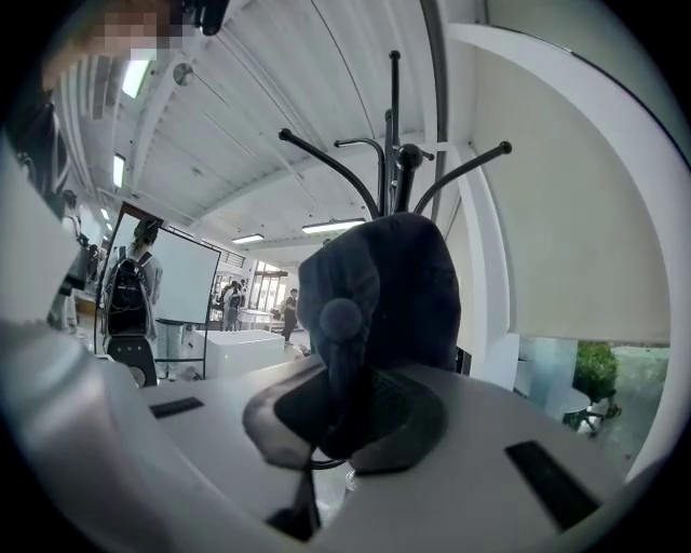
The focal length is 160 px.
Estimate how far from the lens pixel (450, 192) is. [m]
About 1.56 m.

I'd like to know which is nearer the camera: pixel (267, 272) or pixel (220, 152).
Pixel (220, 152) is the nearer one.

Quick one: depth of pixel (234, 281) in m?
Approximately 3.94 m.

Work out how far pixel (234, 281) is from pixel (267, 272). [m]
Around 0.95 m, point to point.

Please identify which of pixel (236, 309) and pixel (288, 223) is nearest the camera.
It's pixel (288, 223).

